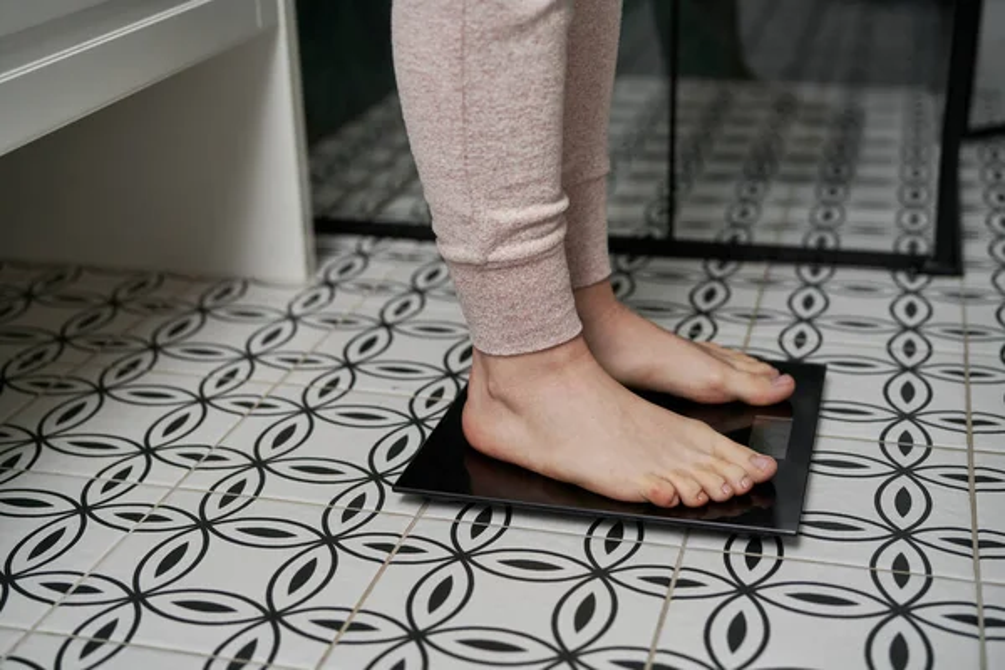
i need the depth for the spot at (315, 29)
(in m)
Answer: 1.995 m.
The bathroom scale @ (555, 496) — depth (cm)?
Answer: 147.8 cm.
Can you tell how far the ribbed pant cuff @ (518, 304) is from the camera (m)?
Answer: 1.432 m.
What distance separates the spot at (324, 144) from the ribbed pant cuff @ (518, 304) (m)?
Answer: 0.710 m.
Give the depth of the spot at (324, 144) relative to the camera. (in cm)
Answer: 208.8 cm.
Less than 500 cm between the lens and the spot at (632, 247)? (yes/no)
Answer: Yes.
